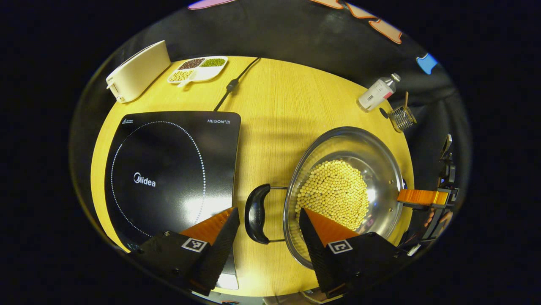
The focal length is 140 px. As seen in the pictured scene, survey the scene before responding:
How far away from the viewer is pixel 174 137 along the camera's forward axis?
0.510 ft

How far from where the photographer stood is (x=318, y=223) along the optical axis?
4.09 inches

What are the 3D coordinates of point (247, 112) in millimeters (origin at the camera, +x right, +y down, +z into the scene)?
(-45, -94, 247)

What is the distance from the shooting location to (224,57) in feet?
0.93

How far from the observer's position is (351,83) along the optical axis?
1.220 feet

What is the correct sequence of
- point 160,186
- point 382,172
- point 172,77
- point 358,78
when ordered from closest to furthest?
point 160,186 < point 382,172 < point 172,77 < point 358,78

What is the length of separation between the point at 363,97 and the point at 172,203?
0.50 metres

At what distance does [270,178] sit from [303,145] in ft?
0.30

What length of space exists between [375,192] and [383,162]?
0.254ft

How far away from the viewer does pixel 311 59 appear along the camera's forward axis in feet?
1.07

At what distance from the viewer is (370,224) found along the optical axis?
7.50 inches

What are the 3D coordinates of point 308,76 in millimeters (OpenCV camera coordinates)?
(112, -266, 328)

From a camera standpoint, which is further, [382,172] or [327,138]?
[382,172]

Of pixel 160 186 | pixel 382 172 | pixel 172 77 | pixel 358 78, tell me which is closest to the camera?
pixel 160 186

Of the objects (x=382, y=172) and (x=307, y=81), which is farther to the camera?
(x=307, y=81)

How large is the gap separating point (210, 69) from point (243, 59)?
0.12 metres

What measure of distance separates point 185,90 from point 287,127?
26.0 centimetres

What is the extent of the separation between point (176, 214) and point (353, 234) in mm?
194

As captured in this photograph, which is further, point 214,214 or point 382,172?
point 382,172

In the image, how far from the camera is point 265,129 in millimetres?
240

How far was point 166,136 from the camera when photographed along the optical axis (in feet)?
0.50

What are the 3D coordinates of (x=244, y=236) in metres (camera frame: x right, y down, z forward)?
(-0.042, 0.143, 0.172)

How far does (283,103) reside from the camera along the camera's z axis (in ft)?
0.88
